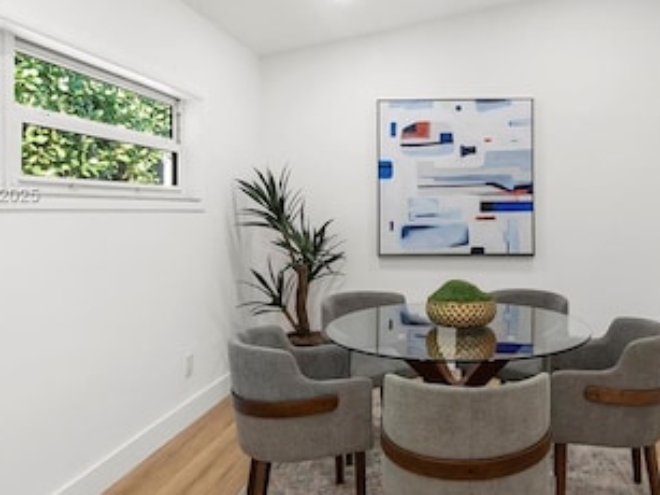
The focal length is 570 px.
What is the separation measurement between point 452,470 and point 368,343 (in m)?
0.76

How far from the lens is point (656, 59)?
13.3ft

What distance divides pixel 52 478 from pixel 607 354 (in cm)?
251

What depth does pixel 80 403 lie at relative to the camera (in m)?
2.93

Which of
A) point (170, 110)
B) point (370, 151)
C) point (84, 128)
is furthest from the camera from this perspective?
point (370, 151)

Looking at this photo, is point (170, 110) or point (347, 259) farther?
point (347, 259)

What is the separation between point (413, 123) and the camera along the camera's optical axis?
4.59 m

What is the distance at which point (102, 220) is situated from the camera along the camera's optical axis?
305 centimetres

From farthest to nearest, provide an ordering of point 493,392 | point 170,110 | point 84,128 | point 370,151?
1. point 370,151
2. point 170,110
3. point 84,128
4. point 493,392

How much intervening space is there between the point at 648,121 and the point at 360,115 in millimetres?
2364

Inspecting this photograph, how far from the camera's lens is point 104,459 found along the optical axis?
3082 millimetres

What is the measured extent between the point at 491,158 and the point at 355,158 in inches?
44.2

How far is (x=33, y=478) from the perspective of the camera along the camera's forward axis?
267 centimetres

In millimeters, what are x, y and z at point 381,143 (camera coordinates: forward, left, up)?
(4657, -454, 867)

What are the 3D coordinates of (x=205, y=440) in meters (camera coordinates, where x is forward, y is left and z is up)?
(3.61, 0.65, -1.08)

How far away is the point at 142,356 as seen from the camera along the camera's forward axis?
11.1 feet

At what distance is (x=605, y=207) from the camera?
4.28 m

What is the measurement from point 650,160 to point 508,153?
1.16 m

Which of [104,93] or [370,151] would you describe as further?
[370,151]

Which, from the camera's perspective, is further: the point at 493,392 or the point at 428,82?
the point at 428,82

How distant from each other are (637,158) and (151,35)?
3563mm

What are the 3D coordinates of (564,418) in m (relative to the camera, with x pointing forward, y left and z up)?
(2.25, -0.96, -0.70)

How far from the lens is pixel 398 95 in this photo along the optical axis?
15.2 ft
